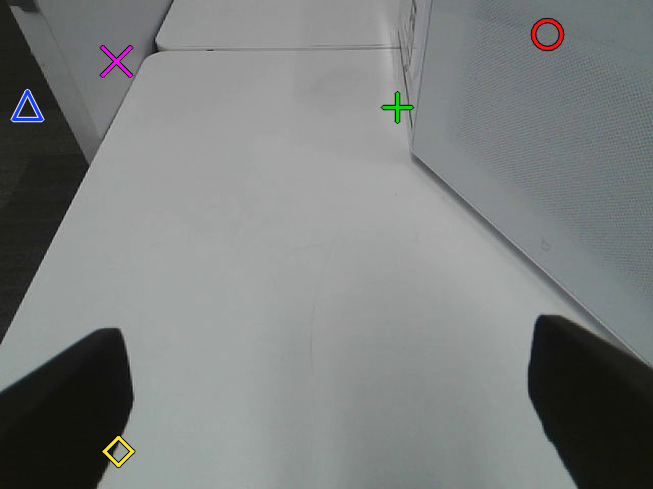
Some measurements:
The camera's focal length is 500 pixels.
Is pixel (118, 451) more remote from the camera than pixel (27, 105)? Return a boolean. false
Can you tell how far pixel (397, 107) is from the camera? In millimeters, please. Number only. 608
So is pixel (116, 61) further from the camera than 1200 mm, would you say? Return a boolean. false
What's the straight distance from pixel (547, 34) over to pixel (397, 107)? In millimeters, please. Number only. 283
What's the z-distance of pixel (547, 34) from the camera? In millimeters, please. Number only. 331
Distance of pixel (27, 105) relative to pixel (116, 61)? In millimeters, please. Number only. 1730
